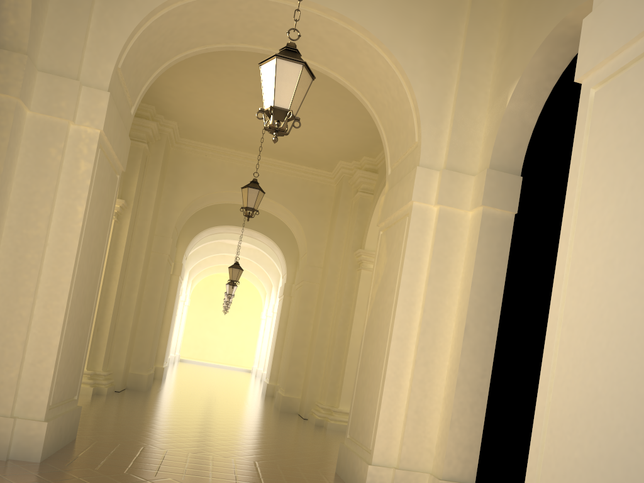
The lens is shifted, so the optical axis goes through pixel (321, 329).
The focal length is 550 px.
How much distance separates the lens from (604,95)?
3288 mm

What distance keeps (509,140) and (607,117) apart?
329 centimetres

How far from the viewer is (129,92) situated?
680 centimetres

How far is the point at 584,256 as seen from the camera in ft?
10.5

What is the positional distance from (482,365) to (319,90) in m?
6.81

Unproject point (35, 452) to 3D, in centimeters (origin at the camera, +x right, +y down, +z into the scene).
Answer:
(-296, 127, 569)

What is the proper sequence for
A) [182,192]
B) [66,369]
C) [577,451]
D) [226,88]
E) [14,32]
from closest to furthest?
[577,451]
[14,32]
[66,369]
[226,88]
[182,192]

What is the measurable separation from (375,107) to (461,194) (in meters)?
2.10

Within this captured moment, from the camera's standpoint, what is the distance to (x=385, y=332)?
6.80 meters

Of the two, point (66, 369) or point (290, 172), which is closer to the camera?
point (66, 369)

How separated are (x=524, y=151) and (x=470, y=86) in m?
1.07

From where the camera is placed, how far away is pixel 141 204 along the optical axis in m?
13.2

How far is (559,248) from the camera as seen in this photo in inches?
137

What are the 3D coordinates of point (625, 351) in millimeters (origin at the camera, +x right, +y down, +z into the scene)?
(1519, 110, 2757)

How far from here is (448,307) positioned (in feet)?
21.4

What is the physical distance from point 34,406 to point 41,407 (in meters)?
0.07

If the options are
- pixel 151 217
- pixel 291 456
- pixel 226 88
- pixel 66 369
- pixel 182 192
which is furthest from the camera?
pixel 182 192

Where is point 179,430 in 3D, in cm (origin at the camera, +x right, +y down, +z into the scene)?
(-235, 167, 909)

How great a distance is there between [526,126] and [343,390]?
7816 millimetres

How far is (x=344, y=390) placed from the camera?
12903 millimetres

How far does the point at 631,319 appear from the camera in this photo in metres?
2.75

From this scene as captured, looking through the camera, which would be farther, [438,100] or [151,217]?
[151,217]

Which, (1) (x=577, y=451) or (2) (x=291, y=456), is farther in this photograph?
(2) (x=291, y=456)
